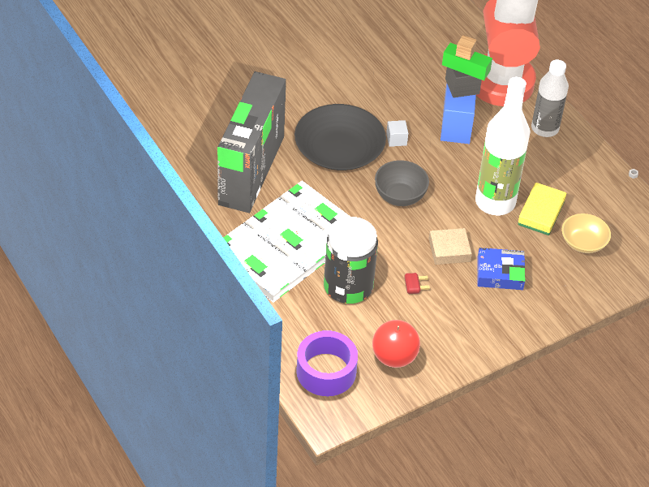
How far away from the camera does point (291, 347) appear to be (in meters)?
2.775

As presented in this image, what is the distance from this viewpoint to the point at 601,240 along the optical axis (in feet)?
9.687

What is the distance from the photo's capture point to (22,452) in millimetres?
3404

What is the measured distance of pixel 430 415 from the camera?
11.514ft

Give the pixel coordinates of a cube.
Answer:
(397, 133)

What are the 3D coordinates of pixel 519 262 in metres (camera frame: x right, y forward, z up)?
(0.348, 2.886, -0.034)

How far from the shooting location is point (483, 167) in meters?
2.930

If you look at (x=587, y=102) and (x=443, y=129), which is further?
(x=587, y=102)

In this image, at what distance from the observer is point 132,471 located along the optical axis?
3385 mm

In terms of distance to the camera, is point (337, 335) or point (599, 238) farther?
point (599, 238)

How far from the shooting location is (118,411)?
332.3 centimetres

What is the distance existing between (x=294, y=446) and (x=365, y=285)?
0.739 m

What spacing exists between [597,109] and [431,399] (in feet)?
5.376

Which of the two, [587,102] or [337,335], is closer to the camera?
[337,335]

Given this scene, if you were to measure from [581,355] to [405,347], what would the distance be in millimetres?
1031

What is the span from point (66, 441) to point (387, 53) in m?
1.057

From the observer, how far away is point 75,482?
3362 mm

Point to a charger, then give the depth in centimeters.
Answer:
[414,283], 286.1 centimeters

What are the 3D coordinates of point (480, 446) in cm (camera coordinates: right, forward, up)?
(33.4, 346.3, -43.4)
